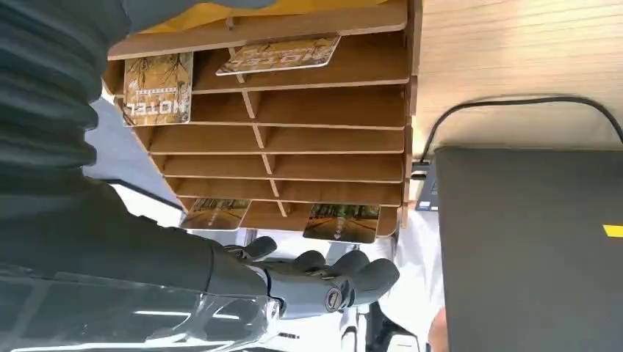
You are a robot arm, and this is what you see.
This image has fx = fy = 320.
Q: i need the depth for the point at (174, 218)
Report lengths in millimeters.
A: 4011 millimeters
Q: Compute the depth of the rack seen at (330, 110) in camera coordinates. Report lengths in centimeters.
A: 20.8 centimeters
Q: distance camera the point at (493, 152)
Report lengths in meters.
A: 0.373 meters
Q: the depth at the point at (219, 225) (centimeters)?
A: 25.8 centimeters
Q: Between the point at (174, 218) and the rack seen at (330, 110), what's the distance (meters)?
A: 4.221 meters
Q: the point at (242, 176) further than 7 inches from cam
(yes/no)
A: Yes
